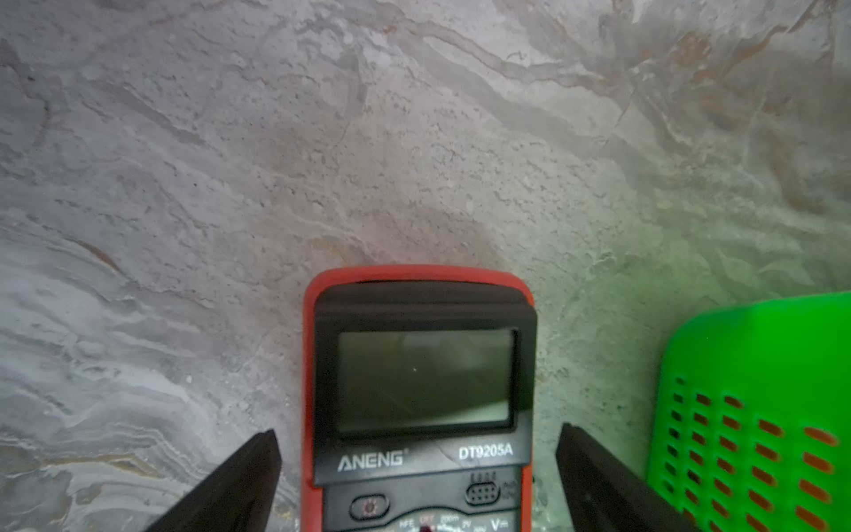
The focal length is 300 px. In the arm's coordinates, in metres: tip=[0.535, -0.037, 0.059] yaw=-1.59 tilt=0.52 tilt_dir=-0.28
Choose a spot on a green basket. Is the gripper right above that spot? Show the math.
Green basket: at (760, 350)
Spot straight below the gripper: (415, 430)
Error right in the image ≈ 0.122 m
Error up in the image ≈ 0.024 m
Image right, in the arm's axes = (cos(yaw), sin(yaw)) = (cos(-1.59), sin(-1.59)) = (-0.019, -1.000)
Image up, in the arm's axes = (-sin(yaw), cos(yaw)) = (1.000, -0.019)
Move = error right × image right + error up × image up = 0.122 × (-0.019, -1.000) + 0.024 × (1.000, -0.019) = (0.022, -0.122) m
New position = tip + move = (0.535, -0.037) + (0.022, -0.122) = (0.557, -0.159) m
Length of the move = √(0.022² + (-0.122)²) = 0.124 m
Lined up (within 0.02 m)? 0.124 ≥ 0.02, so no
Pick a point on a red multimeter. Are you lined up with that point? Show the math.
Red multimeter: at (420, 383)
Spot straight below the gripper: (415, 430)
Error right in the image ≈ 0.002 m
Error up in the image ≈ 0.015 m
Image right, in the arm's axes = (cos(yaw), sin(yaw)) = (cos(-1.59), sin(-1.59)) = (-0.019, -1.000)
Image up, in the arm's axes = (-sin(yaw), cos(yaw)) = (1.000, -0.019)
Move = error right × image right + error up × image up = 0.002 × (-0.019, -1.000) + 0.015 × (1.000, -0.019) = (0.015, -0.002) m
New position = tip + move = (0.535, -0.037) + (0.015, -0.002) = (0.550, -0.039) m
Length of the move = √(0.015² + (-0.002)²) = 0.015 m
Lined up (within 0.02 m)? 0.015 < 0.02, so yes
